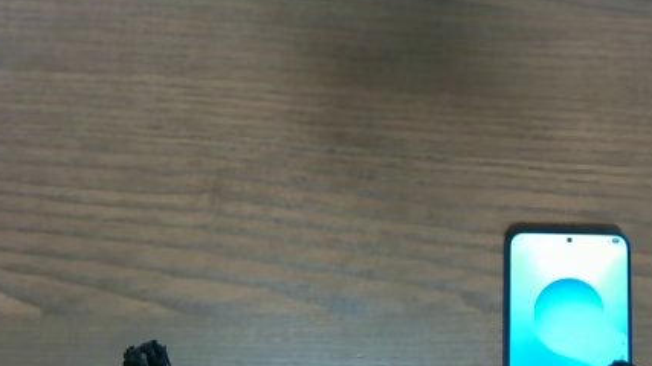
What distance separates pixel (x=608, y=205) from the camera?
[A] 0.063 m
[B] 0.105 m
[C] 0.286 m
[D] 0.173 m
C
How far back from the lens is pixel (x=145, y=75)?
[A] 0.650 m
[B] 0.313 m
B
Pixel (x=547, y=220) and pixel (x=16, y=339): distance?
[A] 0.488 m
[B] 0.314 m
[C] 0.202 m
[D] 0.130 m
B
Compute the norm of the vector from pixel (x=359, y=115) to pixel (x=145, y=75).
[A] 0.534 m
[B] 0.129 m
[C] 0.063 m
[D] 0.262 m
B
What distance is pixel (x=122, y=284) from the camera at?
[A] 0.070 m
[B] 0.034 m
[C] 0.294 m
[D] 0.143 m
C
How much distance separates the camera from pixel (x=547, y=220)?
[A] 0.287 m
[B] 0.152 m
A
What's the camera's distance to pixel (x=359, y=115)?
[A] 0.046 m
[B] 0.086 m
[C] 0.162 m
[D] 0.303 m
D
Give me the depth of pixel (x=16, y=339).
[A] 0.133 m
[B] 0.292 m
B
